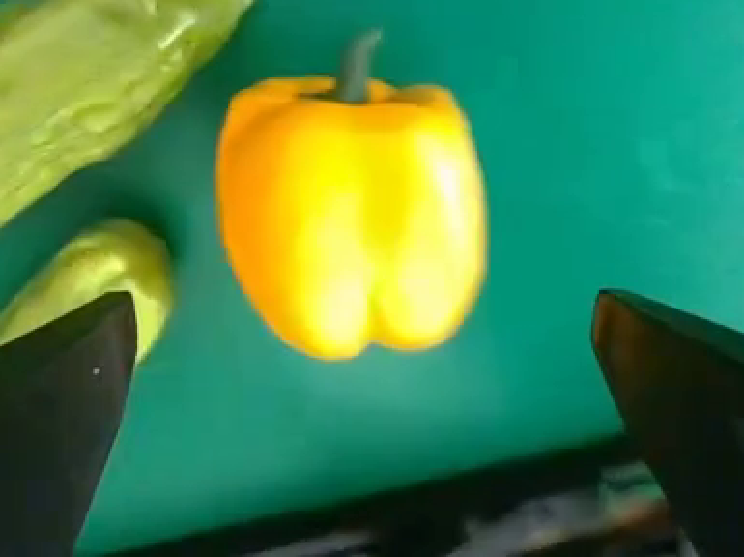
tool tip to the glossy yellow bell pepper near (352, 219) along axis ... 5.5 cm
